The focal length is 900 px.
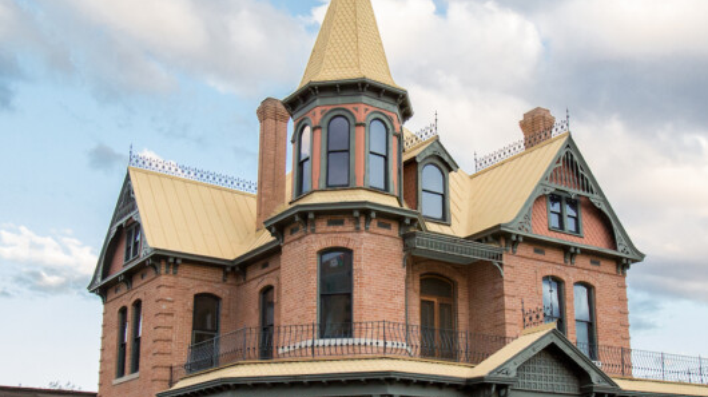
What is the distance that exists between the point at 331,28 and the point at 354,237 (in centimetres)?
614

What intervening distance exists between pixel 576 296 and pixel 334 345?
27.0 ft

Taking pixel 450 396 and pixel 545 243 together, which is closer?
pixel 450 396

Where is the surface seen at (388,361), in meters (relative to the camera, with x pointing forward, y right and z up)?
(19.24, 0.74, -3.52)

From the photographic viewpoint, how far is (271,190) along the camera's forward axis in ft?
88.2

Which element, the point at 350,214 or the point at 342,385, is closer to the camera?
the point at 342,385

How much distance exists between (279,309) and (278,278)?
144 cm

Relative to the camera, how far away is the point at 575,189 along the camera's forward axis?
2604cm

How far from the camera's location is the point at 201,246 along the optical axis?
26.3m

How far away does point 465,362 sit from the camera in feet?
68.4

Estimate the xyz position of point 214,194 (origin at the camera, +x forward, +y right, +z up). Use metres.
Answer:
(28.74, -4.41, 0.11)

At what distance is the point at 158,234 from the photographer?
2582 cm

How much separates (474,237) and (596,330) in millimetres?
4704

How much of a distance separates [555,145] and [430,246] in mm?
6019

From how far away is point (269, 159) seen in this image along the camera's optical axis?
27139mm

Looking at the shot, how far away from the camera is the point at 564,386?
20465mm

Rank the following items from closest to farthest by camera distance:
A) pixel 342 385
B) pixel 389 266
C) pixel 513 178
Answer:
pixel 342 385, pixel 389 266, pixel 513 178

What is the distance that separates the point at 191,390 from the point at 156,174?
9.47 meters

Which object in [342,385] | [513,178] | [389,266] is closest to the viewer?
[342,385]

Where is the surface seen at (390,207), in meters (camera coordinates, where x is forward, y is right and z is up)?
(22.20, 0.91, -0.24)

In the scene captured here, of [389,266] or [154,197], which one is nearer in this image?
[389,266]

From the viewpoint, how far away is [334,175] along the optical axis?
23.0 meters

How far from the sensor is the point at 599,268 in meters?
26.3
